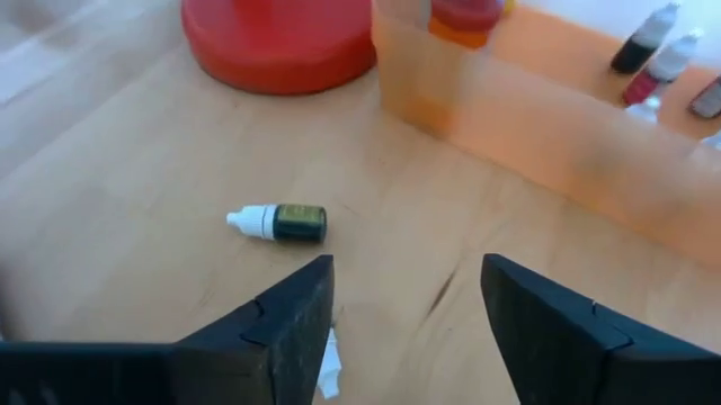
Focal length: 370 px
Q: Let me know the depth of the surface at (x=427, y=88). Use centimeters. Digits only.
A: 20.8
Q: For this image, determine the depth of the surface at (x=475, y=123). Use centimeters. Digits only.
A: 21.0
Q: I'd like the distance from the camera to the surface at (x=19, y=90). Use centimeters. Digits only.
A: 23.2
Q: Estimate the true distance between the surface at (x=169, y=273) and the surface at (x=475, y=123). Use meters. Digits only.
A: 0.181
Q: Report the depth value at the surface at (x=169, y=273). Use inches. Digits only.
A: 6.9
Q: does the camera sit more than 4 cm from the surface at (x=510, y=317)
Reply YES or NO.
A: YES
